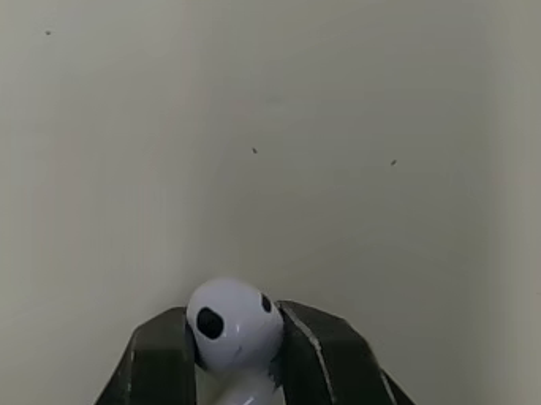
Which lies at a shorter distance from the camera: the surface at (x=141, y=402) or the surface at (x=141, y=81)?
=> The surface at (x=141, y=402) is nearer.
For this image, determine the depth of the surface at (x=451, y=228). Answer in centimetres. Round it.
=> Roughly 11 cm.
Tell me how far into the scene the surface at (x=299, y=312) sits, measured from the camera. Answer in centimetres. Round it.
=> I'd estimate 9 cm.
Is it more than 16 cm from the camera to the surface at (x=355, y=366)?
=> No
